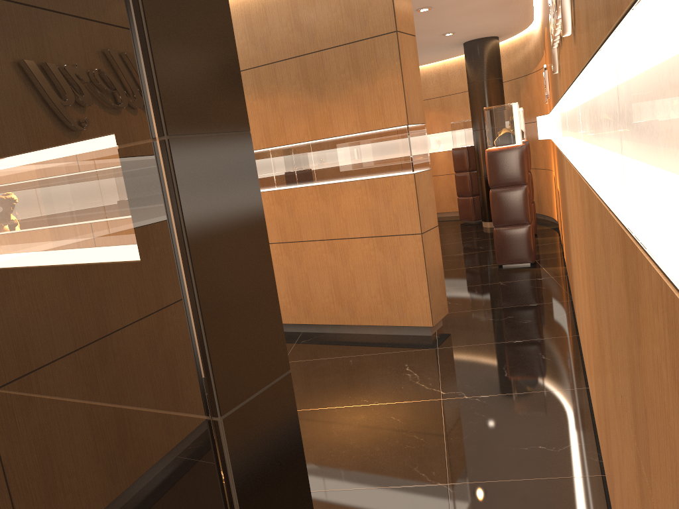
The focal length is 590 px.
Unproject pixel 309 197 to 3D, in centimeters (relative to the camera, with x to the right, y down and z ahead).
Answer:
(-27, -53, 548)

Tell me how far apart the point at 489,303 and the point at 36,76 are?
524cm

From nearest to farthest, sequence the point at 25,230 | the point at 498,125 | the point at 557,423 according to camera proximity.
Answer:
the point at 25,230
the point at 557,423
the point at 498,125

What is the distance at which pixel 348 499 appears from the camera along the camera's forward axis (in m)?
2.94

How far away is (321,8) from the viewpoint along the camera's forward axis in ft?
16.4

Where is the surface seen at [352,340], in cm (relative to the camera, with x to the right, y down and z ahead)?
(12, 80, 542)

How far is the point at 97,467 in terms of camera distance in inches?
54.6

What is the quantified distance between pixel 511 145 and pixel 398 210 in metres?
2.77

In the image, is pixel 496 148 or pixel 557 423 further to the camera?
pixel 496 148

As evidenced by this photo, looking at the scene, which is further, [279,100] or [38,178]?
[279,100]

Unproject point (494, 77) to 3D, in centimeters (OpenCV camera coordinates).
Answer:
(271, -309, 1024)

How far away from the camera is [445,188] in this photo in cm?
1301

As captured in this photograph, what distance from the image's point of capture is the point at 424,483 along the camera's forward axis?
2.98m

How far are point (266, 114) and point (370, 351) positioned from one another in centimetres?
239

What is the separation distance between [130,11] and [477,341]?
3.97 meters

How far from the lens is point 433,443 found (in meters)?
3.36

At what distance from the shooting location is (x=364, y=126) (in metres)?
5.06

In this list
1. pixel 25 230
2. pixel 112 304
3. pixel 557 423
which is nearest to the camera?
pixel 25 230

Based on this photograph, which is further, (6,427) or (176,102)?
(176,102)

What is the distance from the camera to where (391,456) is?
329cm

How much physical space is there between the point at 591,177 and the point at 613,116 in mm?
823

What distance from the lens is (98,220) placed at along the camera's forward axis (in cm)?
146

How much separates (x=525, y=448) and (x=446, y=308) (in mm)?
2341
